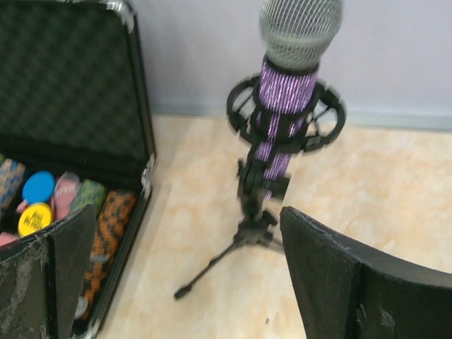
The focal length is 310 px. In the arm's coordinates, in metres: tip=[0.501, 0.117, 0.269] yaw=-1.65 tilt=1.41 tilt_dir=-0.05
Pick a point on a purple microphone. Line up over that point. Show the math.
Purple microphone: at (277, 113)
Spot straight below the gripper: (227, 295)
Offset right in the picture ≈ 0.059 m
Offset up in the picture ≈ 0.102 m
Picture right, in the arm's axes = (cos(yaw), sin(yaw)) = (cos(-1.65), sin(-1.65)) = (-0.079, -0.997)
Picture up, in the arm's axes = (-sin(yaw), cos(yaw)) = (0.997, -0.079)
Move = offset right * picture right + offset up * picture up = 0.059 * (-0.079, -0.997) + 0.102 * (0.997, -0.079) = (0.097, -0.067) m
Goal = tip + move = (0.501, 0.117) + (0.097, -0.067) = (0.598, 0.050) m
Distance to move = sqrt(0.097^2 + (-0.067)^2) = 0.118 m
Lined up already (within 0.02 m)? 0.118 >= 0.02, so no
